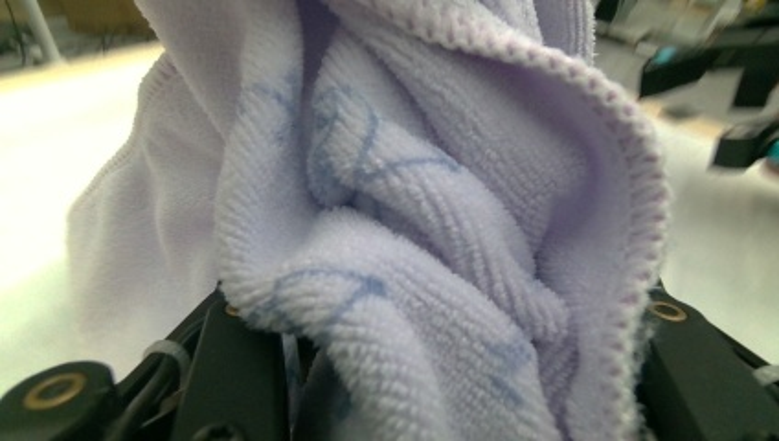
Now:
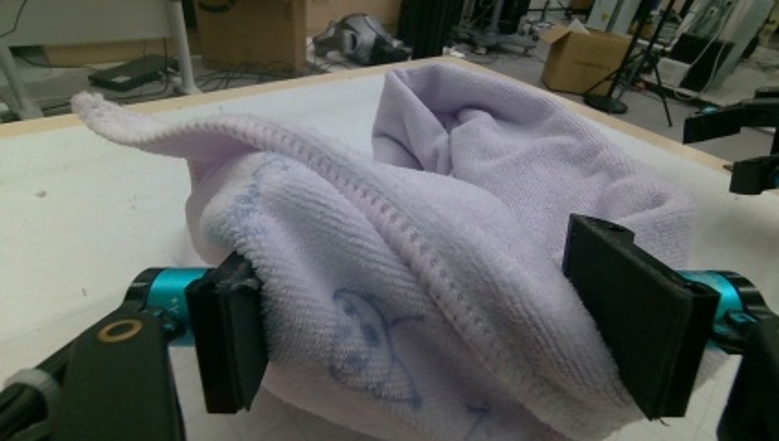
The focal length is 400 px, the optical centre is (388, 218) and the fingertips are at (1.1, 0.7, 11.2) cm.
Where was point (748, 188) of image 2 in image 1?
[736, 162]
